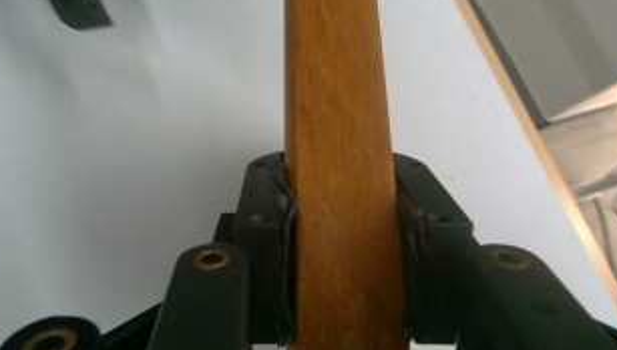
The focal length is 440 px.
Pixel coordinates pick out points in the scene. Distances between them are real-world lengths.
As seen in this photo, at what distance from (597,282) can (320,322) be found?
15.54 inches

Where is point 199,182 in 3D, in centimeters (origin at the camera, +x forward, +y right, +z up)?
(24.1, -6.0, -0.4)

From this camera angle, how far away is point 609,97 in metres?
1.638

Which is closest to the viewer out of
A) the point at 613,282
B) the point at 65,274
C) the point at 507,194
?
the point at 65,274

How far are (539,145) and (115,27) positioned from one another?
40.3 centimetres

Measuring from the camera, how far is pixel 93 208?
0.209 meters

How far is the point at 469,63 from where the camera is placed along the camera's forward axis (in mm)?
422

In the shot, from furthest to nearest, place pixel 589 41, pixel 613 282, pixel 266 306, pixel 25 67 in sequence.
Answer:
pixel 589 41, pixel 613 282, pixel 25 67, pixel 266 306

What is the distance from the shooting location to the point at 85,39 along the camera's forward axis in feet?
0.783

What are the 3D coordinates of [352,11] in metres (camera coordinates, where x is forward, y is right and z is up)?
(0.105, 0.011, 0.039)

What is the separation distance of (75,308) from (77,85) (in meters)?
0.114

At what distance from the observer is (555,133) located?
5.777ft

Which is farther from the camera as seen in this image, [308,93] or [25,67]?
[25,67]

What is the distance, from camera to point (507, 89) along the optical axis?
1.537 feet

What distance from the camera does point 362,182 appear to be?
89 millimetres

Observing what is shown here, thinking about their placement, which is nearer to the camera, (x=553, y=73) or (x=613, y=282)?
(x=613, y=282)

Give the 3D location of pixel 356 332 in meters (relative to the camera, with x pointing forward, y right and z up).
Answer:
(0.081, 0.009, -0.029)

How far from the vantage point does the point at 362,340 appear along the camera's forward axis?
0.265 feet

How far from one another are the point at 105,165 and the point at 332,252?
17.4 cm

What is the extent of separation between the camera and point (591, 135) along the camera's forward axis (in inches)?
74.46

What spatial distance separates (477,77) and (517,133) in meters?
0.065

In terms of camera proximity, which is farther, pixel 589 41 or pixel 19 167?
pixel 589 41

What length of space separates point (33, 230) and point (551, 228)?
38.2cm
